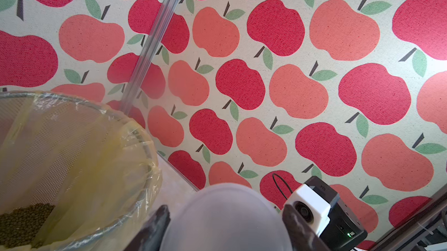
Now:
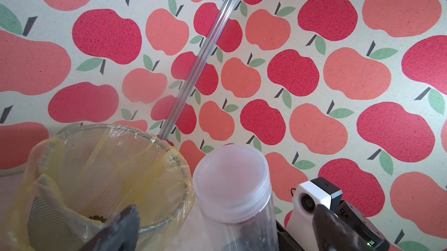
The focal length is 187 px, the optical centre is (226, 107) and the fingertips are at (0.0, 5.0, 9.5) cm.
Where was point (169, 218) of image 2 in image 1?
[124, 216]
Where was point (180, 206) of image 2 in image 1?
[140, 197]
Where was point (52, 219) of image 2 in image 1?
out of view
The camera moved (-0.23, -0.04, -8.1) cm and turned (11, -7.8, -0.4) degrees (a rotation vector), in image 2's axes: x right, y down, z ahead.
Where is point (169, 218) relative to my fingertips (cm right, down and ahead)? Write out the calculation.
In image 1: (124, 216)
Lens distortion: small
Corrected for the turn = (124, 216) rotated by (-11, 7.8, 0.4) degrees = (143, 260)
Disparity in y = 260 - 218 = 42 px
Pixels from centre = 260 - 107 = 153 px
Depth = (focal length × move down - pixels from centre × move ahead) / disparity = (187 × (-0.04) - 153 × (-8.1)) / 42 = (-7.48 - (-1239.3)) / 42 = 1231.82 / 42 = 29.3 cm
Right of the camera ≈ -9.0 cm
Down from the camera ≈ 16.2 cm
From the fingertips = (right, down, depth) - fingertips = (-9.0, 16.2, 29.3) - (0.0, 5.0, 9.5) = (-9.0, 11.2, 19.8) cm
Would the fingertips close on that exact spot? no
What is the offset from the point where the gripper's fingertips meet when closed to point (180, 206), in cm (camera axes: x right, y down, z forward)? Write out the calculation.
In image 1: (140, 197)
Lens distortion: small
Corrected for the turn = (140, 197) rotated by (-11, 7.8, 0.4) degrees = (160, 239)
Disparity in y = 239 - 206 = 33 px
Pixels from centre = 239 - 107 = 132 px
Depth = (focal length × move down - pixels from centre × move ahead) / disparity = (187 × (-0.04) - 132 × (-8.1)) / 33 = (-7.48 - (-1069.2)) / 33 = 1061.72 / 33 = 32.2 cm
Right of the camera ≈ -8.0 cm
Down from the camera ≈ 15.9 cm
From the fingertips = (right, down, depth) - fingertips = (-8.0, 15.9, 32.2) - (0.0, 5.0, 9.5) = (-8.0, 10.9, 22.7) cm
Would the fingertips close on that exact spot? no
